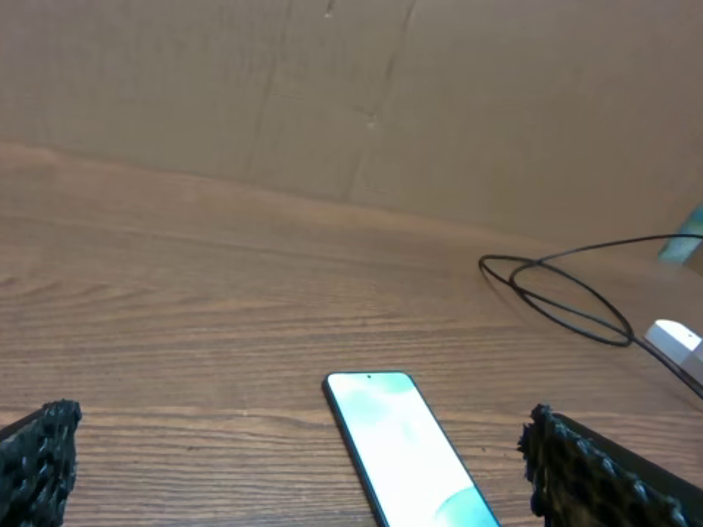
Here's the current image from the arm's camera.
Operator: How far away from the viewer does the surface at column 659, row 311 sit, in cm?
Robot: 73.2
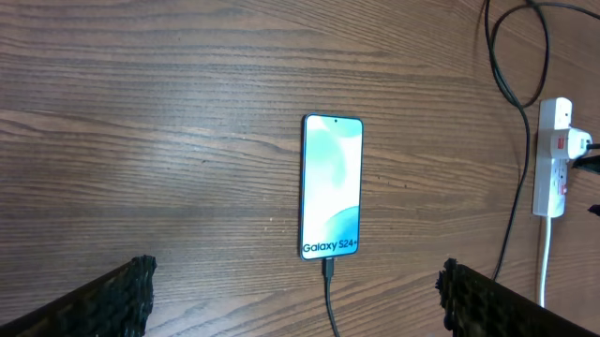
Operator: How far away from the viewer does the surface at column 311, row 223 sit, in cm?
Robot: 33.2
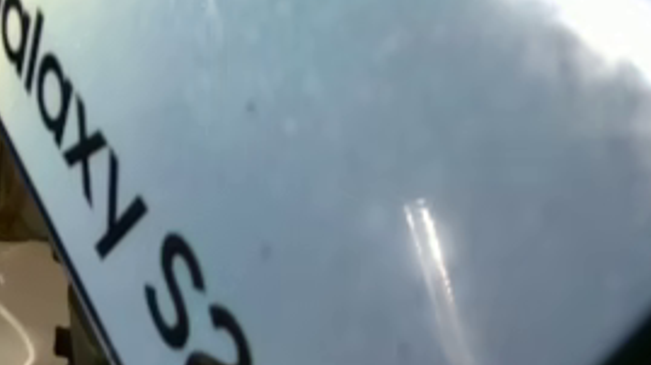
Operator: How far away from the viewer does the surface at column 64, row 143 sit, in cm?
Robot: 6.5
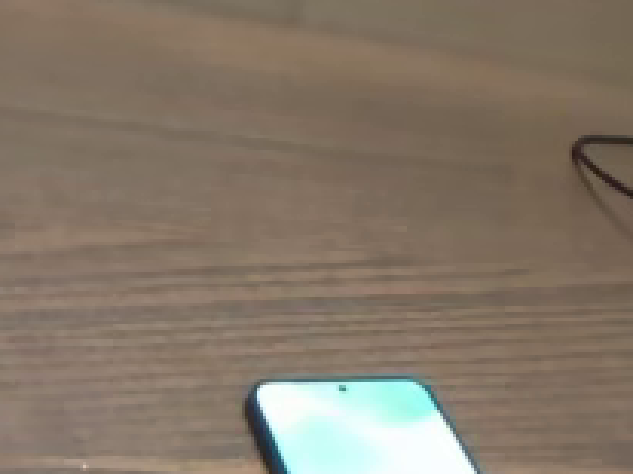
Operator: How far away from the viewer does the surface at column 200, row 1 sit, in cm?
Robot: 64.4
